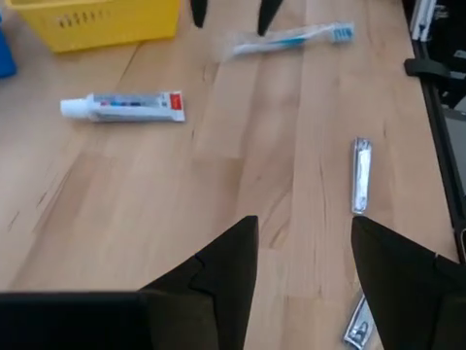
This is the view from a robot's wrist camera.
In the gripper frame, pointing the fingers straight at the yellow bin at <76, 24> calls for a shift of 20.5 cm to the left and 9.2 cm up.
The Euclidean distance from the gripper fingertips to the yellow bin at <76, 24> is 32.4 cm.
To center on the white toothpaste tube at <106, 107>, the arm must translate left.
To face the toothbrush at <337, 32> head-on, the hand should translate 6.2 cm to the right and 9.2 cm up.
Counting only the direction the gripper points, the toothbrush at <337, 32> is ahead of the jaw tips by 33.1 cm.
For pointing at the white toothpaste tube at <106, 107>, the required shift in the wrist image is up.
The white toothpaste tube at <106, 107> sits 27.0 cm from the camera.
